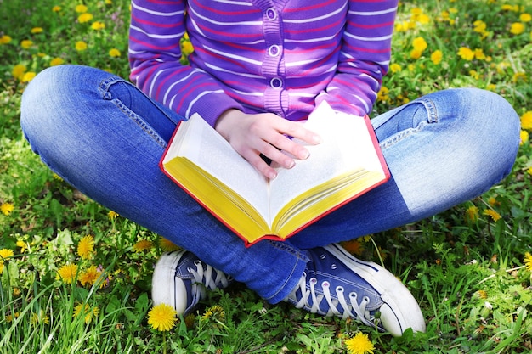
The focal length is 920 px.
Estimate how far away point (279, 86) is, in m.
1.142
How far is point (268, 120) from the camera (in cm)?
103.7
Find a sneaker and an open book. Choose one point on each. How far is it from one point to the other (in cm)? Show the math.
Sneaker: at (356, 292), depth ≈ 108.8 cm
Open book: at (289, 189), depth ≈ 99.5 cm
Difference across the image ≈ 14.8 cm
Depth difference = 108.8 − 99.5 = 9.3 cm
Distance = √(difference across the image² + depth difference²) = √(14.8² + 9.3²) = 17.5 cm
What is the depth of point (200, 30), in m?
1.150
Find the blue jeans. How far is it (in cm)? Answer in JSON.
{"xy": [140, 133], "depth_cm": 102.7}
